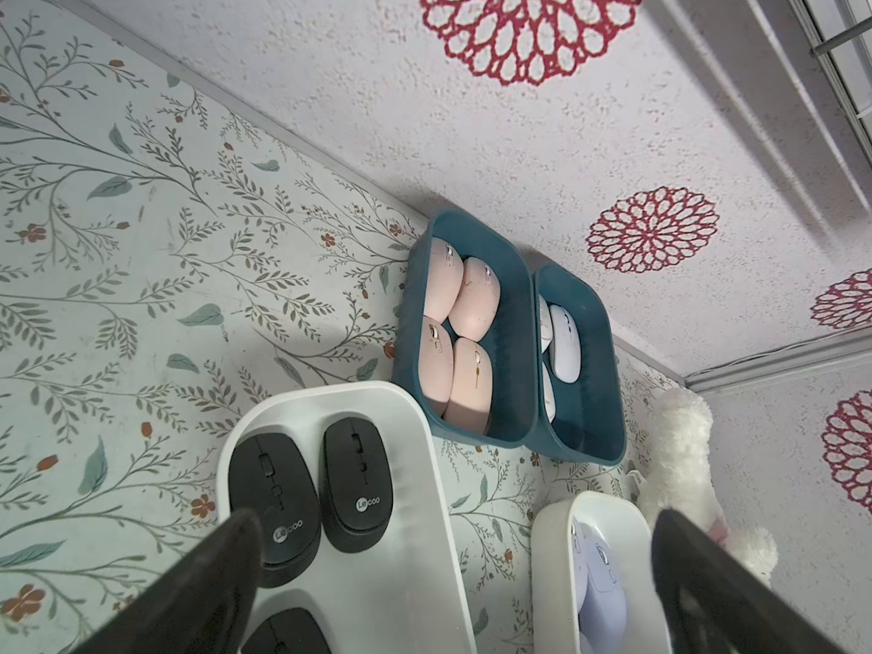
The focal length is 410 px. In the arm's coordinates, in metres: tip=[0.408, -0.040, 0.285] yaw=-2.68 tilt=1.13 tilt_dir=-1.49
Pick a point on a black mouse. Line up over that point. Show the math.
Black mouse: at (357, 480)
Going straight down, the gripper lands at: (215, 548)
Error right in the picture ≈ 0.087 m
Error up in the picture ≈ 0.045 m
Picture right, in the arm's axes = (cos(yaw), sin(yaw)) = (cos(-2.68), sin(-2.68)) = (-0.895, -0.445)
Picture up, in the arm's axes = (-sin(yaw), cos(yaw)) = (0.445, -0.895)
Move = error right × picture right + error up × picture up = 0.087 × (-0.895, -0.445) + 0.045 × (0.445, -0.895) = (-0.058, -0.079) m
Target = tip + move = (0.408, -0.040) + (-0.058, -0.079) = (0.350, -0.119) m
Length of the move = √((-0.058)² + (-0.079)²) = 0.098 m
Lined up before moving (within 0.02 m)? 0.098 ≥ 0.02, so no
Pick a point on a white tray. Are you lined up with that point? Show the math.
White tray: at (386, 599)
Going straight down, the gripper lands at: (215, 548)
Error right in the picture ≈ 0.137 m
Error up in the picture ≈ -0.034 m
Picture right, in the arm's axes = (cos(yaw), sin(yaw)) = (cos(-2.68), sin(-2.68)) = (-0.895, -0.445)
Picture up, in the arm's axes = (-sin(yaw), cos(yaw)) = (0.445, -0.895)
Move = error right × picture right + error up × picture up = 0.137 × (-0.895, -0.445) + (-0.034) × (0.445, -0.895) = (-0.138, -0.031) m
Target = tip + move = (0.408, -0.040) + (-0.138, -0.031) = (0.270, -0.071) m
Length of the move = √((-0.138)² + (-0.031)²) = 0.141 m
Lined up (within 0.02 m)? 0.141 ≥ 0.02, so no
